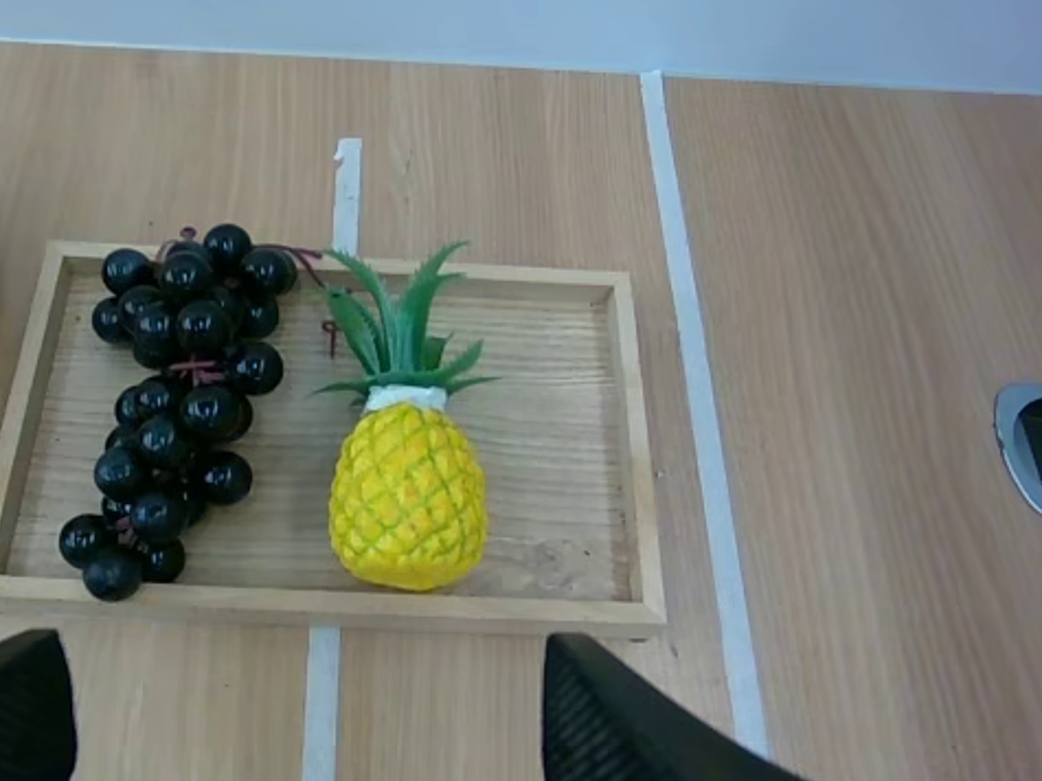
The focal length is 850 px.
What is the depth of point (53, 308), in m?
0.367
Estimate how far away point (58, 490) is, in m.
0.345
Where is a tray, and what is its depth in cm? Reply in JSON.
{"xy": [560, 439], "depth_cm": 36.6}
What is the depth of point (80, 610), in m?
0.324
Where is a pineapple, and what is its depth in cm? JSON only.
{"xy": [409, 523], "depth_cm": 28.7}
